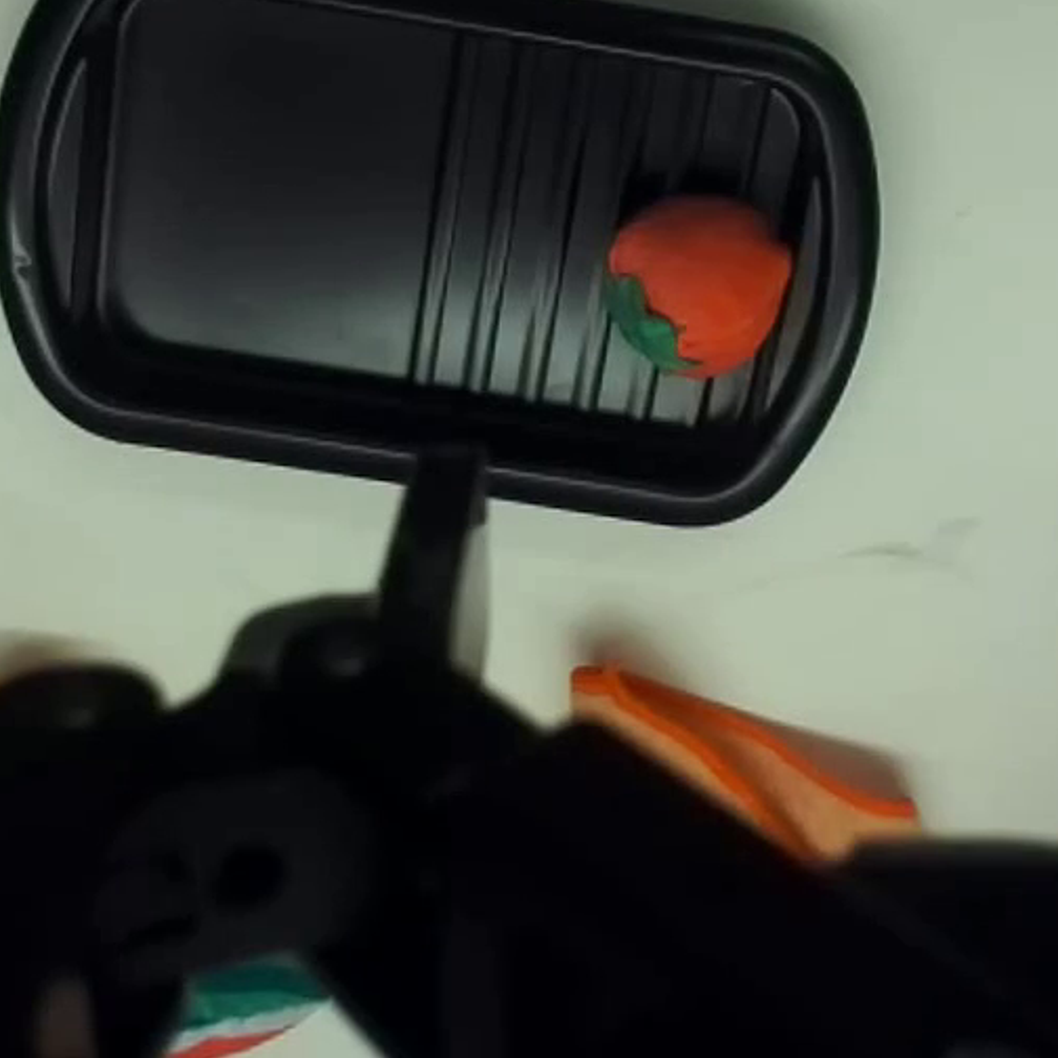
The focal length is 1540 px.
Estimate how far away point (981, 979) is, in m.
0.076
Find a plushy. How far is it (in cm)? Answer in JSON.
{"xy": [702, 278], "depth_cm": 42.6}
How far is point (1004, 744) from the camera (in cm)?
52.5
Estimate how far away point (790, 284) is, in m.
0.451
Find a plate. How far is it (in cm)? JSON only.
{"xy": [269, 179], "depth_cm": 47.4}
